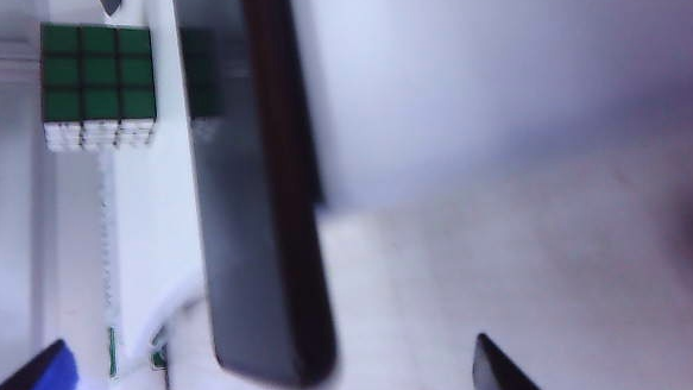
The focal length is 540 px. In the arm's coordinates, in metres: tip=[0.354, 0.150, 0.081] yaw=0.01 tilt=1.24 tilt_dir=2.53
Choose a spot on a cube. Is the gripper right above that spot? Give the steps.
Cube: pixel (98, 86)
Where the gripper would land: (281, 343)
Offset right in the image ≈ -0.230 m
Offset up in the image ≈ 0.067 m
Image right, in the arm's axes = (cos(yaw), sin(yaw)) = (cos(0.01), sin(0.01)) = (1.000, 0.010)
Image up, in the arm's axes = (-sin(yaw), cos(yaw)) = (-0.010, 1.000)
Move = offset right × image right + offset up × image up = -0.230 × (1.000, 0.010) + 0.067 × (-0.010, 1.000) = (-0.231, 0.065) m
Goal = tip + move = (0.354, 0.150) + (-0.231, 0.065) = (0.123, 0.215) m
Length of the move = √((-0.231)² + 0.065²) = 0.240 m
Lined up (within 0.02 m)? 0.240 ≥ 0.02, so no
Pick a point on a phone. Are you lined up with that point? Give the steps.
Phone: pixel (251, 124)
Where the gripper would land: (281, 343)
Offset right in the image ≈ -0.013 m
Offset up in the image ≈ 0.039 m
Image right, in the arm's axes = (cos(yaw), sin(yaw)) = (cos(0.01), sin(0.01)) = (1.000, 0.010)
Image up, in the arm's axes = (-sin(yaw), cos(yaw)) = (-0.010, 1.000)
Move = offset right × image right + offset up × image up = -0.013 × (1.000, 0.010) + 0.039 × (-0.010, 1.000) = (-0.013, 0.039) m
Goal = tip + move = (0.354, 0.150) + (-0.013, 0.039) = (0.341, 0.189) m
Length of the move = √((-0.013)² + 0.039²) = 0.041 m
Lined up (within 0.02 m)? 0.041 ≥ 0.02, so no
